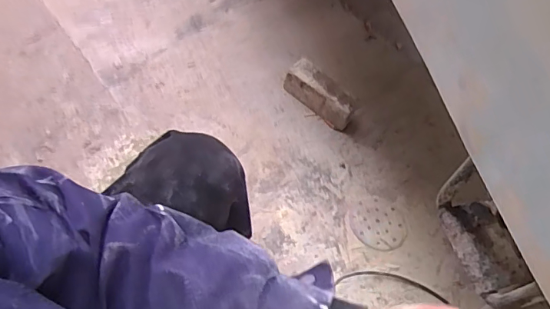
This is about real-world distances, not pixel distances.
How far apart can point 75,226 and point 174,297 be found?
96 millimetres

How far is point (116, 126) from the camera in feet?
3.857

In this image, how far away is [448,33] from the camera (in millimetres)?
532

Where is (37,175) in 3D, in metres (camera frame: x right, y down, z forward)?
(-0.199, 0.018, 0.374)

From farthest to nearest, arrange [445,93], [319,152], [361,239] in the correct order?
[319,152], [361,239], [445,93]

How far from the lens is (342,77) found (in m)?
1.381

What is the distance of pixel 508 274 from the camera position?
0.638 metres

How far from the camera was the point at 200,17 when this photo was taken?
1454 mm

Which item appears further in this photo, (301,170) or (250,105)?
(250,105)

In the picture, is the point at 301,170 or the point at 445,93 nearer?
the point at 445,93

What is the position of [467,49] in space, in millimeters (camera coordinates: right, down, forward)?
(218, -119, 504)

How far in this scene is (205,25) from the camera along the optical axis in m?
1.428

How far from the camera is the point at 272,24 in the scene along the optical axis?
4.812 ft

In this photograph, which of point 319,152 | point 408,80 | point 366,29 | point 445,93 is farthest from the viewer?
point 366,29

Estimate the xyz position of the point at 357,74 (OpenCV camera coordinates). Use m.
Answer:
(0.258, -0.248, 1.392)

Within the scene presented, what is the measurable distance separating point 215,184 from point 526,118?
325mm

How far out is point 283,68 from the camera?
1.378 metres

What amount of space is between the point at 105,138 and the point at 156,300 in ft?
2.921

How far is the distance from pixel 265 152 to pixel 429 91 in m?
0.562

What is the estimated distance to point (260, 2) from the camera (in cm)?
153.4

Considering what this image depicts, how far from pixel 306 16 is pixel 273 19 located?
135 mm

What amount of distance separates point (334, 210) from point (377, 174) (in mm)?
179

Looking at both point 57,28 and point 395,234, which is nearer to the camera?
point 395,234
